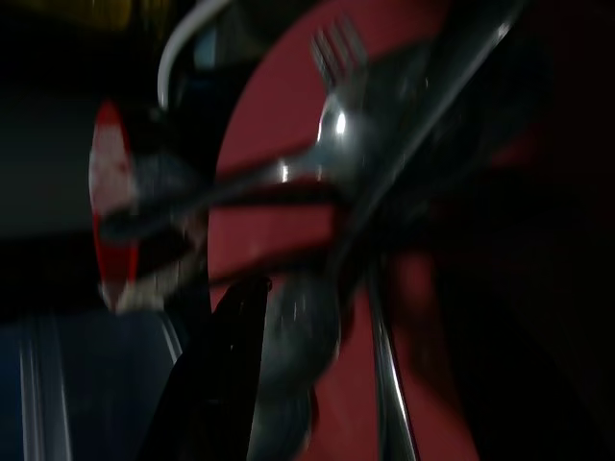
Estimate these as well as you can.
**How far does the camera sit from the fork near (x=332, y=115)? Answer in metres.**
It's 0.115 m away.

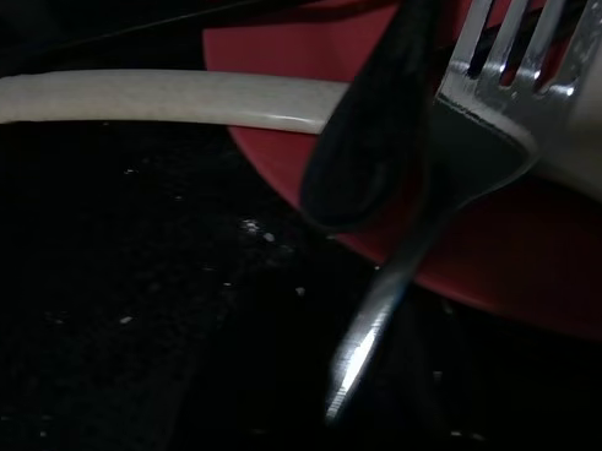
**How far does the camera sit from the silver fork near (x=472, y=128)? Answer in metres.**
It's 0.107 m away.

